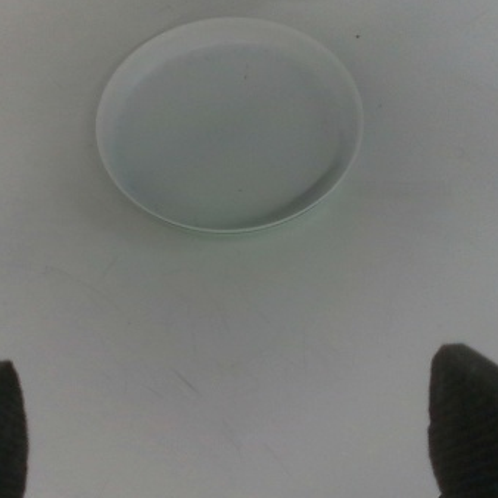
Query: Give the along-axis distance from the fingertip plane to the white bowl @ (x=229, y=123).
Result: 395 millimeters
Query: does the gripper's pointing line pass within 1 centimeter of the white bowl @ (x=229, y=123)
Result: Nope
